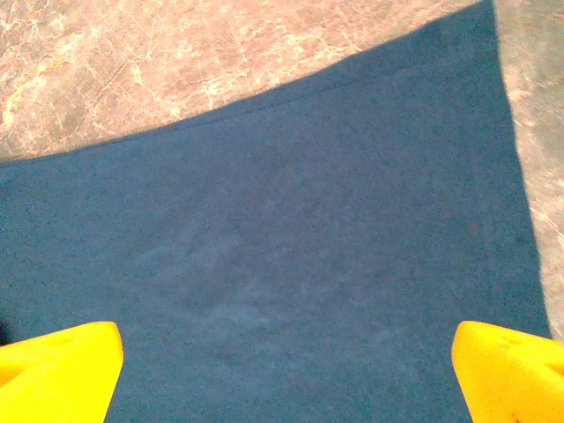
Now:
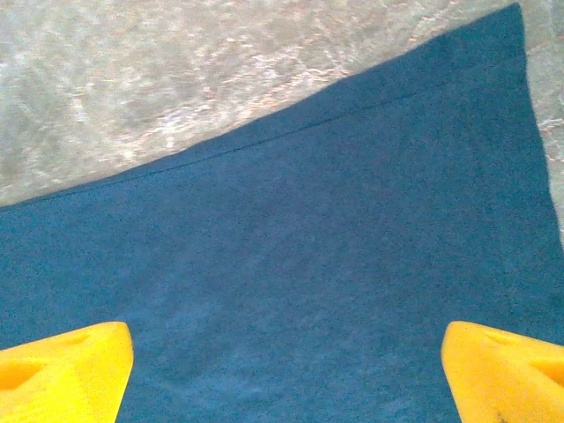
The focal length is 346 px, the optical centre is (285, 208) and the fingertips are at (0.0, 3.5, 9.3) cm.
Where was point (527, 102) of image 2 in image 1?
[500, 77]
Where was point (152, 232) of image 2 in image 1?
[187, 176]
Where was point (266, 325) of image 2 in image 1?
[278, 260]
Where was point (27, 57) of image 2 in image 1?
[100, 30]
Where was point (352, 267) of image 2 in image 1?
[353, 211]
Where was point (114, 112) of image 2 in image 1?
[166, 76]
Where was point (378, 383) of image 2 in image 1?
[371, 315]
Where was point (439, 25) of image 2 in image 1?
[433, 16]
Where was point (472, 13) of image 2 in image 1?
[460, 7]
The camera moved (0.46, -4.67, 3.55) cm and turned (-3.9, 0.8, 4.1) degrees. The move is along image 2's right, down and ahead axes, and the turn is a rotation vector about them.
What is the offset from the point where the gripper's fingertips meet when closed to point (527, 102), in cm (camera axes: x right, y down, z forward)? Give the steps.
Same point in image 1: (500, 77)
Lens distortion: small
Corrected for the turn = (500, 77) rotated by (3.9, -0.8, -4.1) degrees = (489, 35)
Disparity in y = 35 - 102 = -67 px
Pixels from centre = 35 - 208 = -173 px
Depth = (focal length * move down - pixels from centre * move ahead) / disparity = (346 * (-4.67) - (-173) * 3.55) / (-67) = (-1615.82 - (-614.15)) / (-67) = -1001.67 / (-67) = 15.0 cm
Right of the camera ≈ 10.6 cm
Down from the camera ≈ -4.7 cm
Offset = (right, down, depth) - fingertips = (10.6, -4.7, 15.0) - (0.0, 3.5, 9.3) = (10.6, -8.2, 5.7) cm
Is that point where the fingertips would close? no
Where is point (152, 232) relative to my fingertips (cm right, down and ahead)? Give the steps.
Same point in image 1: (187, 176)
Lens distortion: small
Corrected for the turn = (187, 176) rotated by (3.9, -0.8, -4.1) degrees = (178, 159)
Disparity in y = 159 - 232 = -73 px
Pixels from centre = 159 - 208 = -49 px
Depth = (focal length * move down - pixels from centre * move ahead) / disparity = (346 * (-4.67) - (-49) * 3.55) / (-73) = (-1615.82 - (-173.95)) / (-73) = -1441.87 / (-73) = 19.8 cm
Right of the camera = (x - centre x) * depth / focal length = (152 - 285) * 19.8 / 346 = -7.6 cm
Down from the camera = (y - centre y) * depth / focal length = (232 - 208) * 19.8 / 346 = 1.4 cm
Offset = (right, down, depth) - fingertips = (-7.6, 1.4, 19.8) - (0.0, 3.5, 9.3) = (-7.6, -2.1, 10.5) cm
Is that point where the fingertips would close? no
